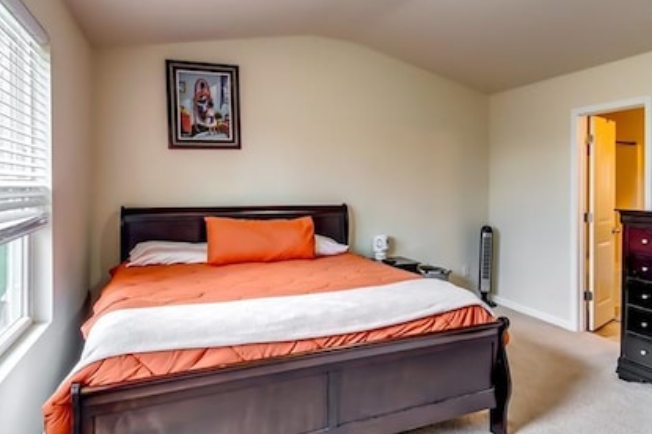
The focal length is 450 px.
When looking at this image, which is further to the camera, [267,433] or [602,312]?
[602,312]

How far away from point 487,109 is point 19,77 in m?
4.30

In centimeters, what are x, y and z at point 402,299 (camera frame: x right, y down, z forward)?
(40, 41, 229)

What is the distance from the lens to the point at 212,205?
12.9 ft

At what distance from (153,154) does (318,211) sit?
1480 millimetres

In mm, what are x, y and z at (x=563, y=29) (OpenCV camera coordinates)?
(1727, -1365, 3077)

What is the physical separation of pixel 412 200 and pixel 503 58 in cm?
161

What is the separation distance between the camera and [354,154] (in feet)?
14.3

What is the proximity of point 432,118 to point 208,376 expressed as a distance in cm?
363

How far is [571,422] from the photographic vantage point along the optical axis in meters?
2.54

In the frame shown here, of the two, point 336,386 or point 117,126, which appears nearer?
point 336,386

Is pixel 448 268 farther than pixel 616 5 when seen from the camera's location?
Yes

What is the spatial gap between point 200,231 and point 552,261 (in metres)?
3.22

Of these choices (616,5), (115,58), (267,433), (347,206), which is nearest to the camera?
(267,433)

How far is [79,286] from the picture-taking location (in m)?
3.21

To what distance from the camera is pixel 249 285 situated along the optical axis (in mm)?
2642

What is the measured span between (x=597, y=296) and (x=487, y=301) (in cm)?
110

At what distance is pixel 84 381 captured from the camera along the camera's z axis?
1.72m

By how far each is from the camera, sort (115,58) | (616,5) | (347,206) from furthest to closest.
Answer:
(347,206) → (115,58) → (616,5)

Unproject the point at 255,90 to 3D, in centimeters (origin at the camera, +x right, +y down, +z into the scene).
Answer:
(-62, -114, 400)

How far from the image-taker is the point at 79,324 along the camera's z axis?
3.27m

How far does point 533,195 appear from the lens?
4355 mm

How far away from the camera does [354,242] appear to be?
4414 mm
